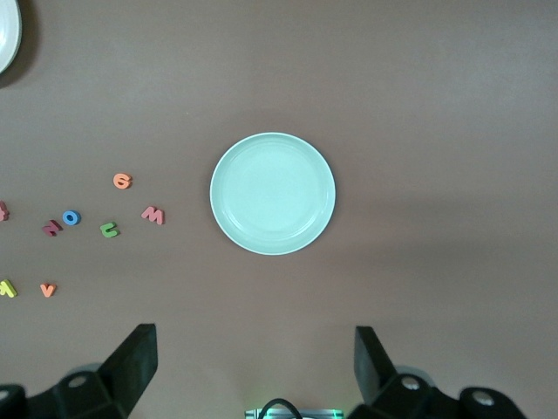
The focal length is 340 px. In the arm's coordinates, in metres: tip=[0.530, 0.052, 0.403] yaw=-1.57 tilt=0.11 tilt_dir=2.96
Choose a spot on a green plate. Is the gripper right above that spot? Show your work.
Green plate: pixel (272, 193)
Where the gripper would land: (277, 193)
Offset right in the picture ≈ -0.008 m
Offset up in the picture ≈ 0.000 m
Picture right, in the arm's axes = (cos(yaw), sin(yaw)) = (cos(-1.57), sin(-1.57)) = (0.001, -1.000)
Picture up, in the arm's axes = (-sin(yaw), cos(yaw)) = (1.000, 0.001)
Move = offset right × picture right + offset up × picture up = -0.008 × (0.001, -1.000) + 0.000 × (1.000, 0.001) = (0.000, 0.008) m
Target = tip + move = (0.530, 0.052) + (0.000, 0.008) = (0.530, 0.060) m
Length of the move = √(0.000² + 0.008²) = 0.008 m
Lined up (within 0.02 m)? 0.008 < 0.02, so yes
